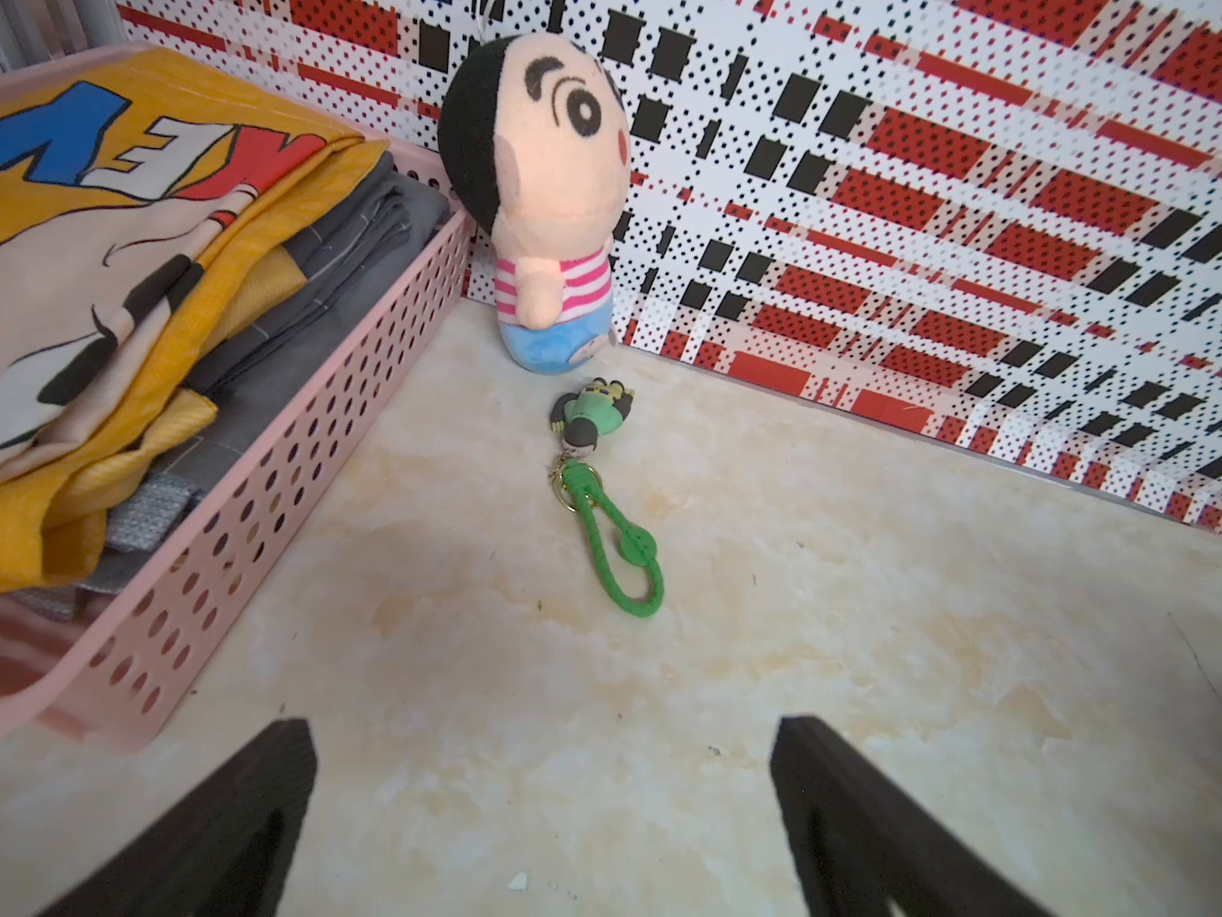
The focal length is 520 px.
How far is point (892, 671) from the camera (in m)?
0.28
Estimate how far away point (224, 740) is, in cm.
19.6
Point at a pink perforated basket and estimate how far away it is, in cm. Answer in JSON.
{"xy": [93, 695], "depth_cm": 14.6}
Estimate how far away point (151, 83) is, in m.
0.29
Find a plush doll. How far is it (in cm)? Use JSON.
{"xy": [531, 128], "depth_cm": 24.3}
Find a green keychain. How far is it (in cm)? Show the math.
Position in the image: (592, 412)
Endpoints: (584, 388), (619, 606)
Size in pixels = √((619 - 584)² + (606 - 388)²) = 221 px
Actual size ≈ 12.9 cm
Distance = focal length × actual size / size in pixels = 520 × 12.9 / 221 = 30.4 cm
